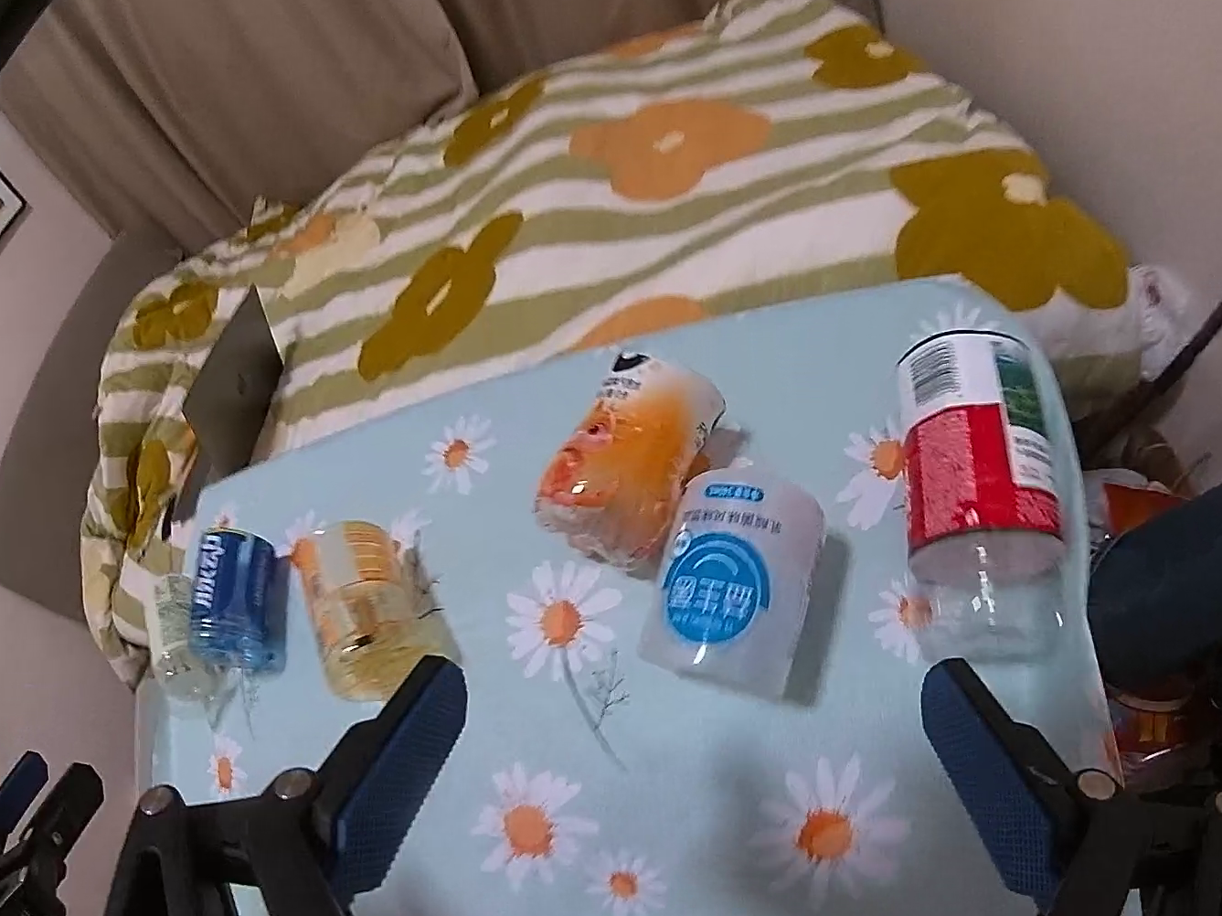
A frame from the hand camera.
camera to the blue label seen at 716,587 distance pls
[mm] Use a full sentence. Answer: In this image, the depth of the blue label seen at 716,587 is roughly 188 mm.
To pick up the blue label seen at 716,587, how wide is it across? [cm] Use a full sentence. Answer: The physical width of the blue label seen at 716,587 comes out to 3.7 cm.
